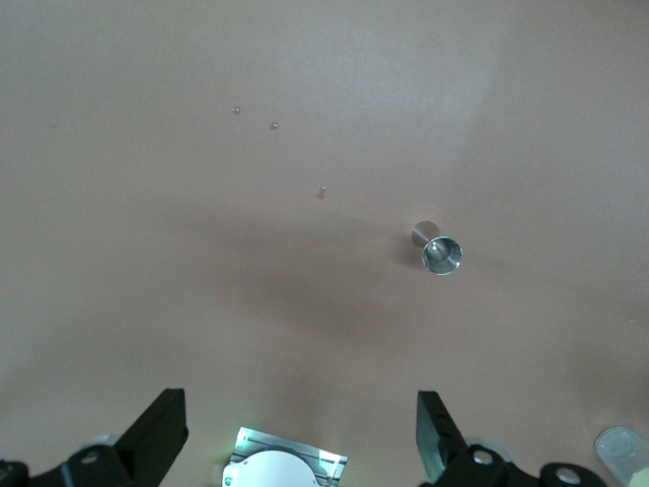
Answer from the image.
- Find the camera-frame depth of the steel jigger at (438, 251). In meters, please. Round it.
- 0.50 meters.
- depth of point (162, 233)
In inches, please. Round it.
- Looks like 23 inches.
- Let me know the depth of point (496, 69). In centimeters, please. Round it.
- Estimated at 52 centimeters.
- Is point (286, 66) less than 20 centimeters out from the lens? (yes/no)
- No.
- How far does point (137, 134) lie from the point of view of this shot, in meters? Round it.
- Depth: 0.56 meters.
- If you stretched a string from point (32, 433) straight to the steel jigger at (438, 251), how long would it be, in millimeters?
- They're about 775 millimeters apart.
